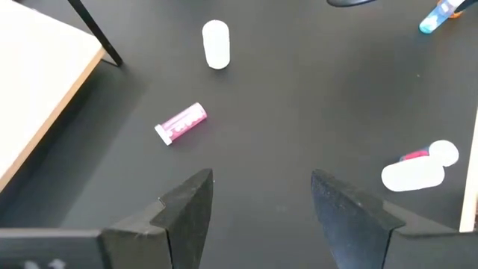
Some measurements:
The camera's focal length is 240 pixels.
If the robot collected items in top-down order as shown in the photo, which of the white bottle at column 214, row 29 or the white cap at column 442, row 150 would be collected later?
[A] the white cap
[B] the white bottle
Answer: [A]
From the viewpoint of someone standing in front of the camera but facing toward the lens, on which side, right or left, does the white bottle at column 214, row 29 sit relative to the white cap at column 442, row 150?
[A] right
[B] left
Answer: [A]
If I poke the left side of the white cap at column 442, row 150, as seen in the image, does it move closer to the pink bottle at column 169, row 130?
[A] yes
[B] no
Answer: [B]
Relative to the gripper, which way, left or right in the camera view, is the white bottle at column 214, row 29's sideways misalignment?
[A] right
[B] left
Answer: [B]
